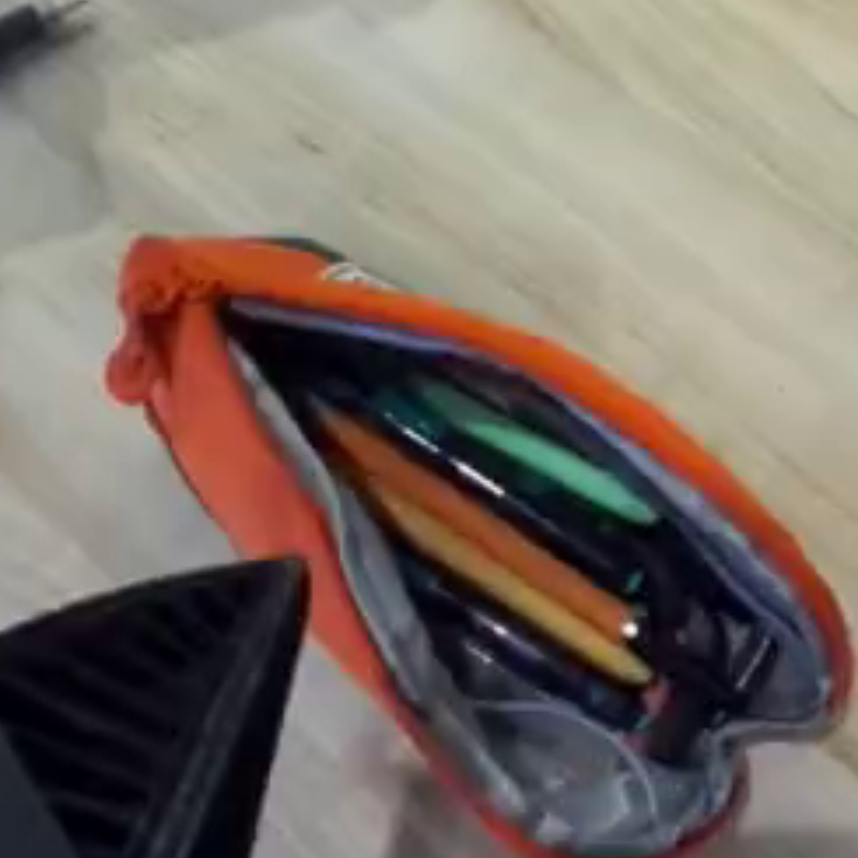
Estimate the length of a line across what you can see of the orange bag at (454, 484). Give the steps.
Physical span ~ 20.2 cm
Endpoints: (224, 238), (745, 797)
Span in pixels = sqrt((745 - 224)**2 + (797 - 238)**2) = 764 px
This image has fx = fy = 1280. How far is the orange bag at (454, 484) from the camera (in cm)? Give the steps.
Distance from the camera = focal length * physical span / span in pixels = 1280 * 20.2 / 764 = 33.8 cm
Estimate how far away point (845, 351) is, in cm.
40.4
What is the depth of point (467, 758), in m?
0.297
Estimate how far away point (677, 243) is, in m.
0.417
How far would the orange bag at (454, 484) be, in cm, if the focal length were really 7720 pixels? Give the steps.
Distance from the camera = focal length * physical span / span in pixels = 7720 * 20.2 / 764 = 204.1 cm
